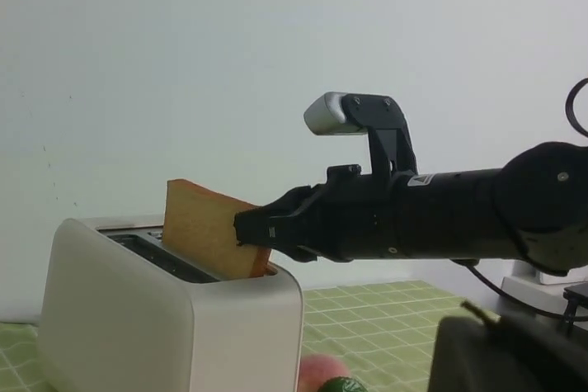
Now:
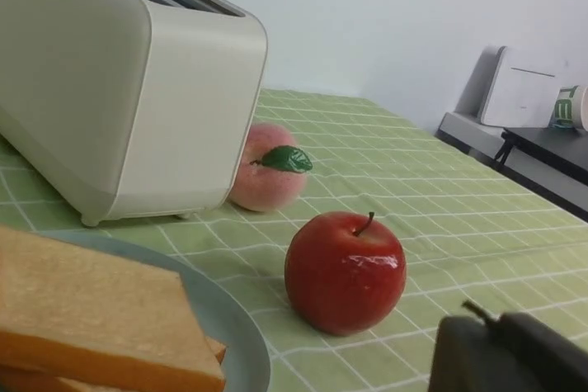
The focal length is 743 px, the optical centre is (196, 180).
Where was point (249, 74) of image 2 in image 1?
[289, 325]
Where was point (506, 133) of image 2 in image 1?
[568, 293]
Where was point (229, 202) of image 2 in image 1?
out of view
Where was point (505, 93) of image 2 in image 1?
hidden
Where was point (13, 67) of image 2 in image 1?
[77, 344]
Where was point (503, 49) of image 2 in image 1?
hidden
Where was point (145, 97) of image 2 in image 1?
[196, 371]
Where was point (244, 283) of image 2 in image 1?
out of view
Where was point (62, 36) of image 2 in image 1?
[117, 317]
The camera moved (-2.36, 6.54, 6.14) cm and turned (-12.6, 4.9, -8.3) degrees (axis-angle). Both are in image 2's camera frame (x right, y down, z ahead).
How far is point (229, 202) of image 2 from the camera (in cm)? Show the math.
Match in image 1: out of view, so can't triangulate
Depth by eye: about 64.1 cm
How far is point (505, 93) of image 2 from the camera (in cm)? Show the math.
Match in image 1: hidden, so can't triangulate
Depth by eye: about 134.3 cm
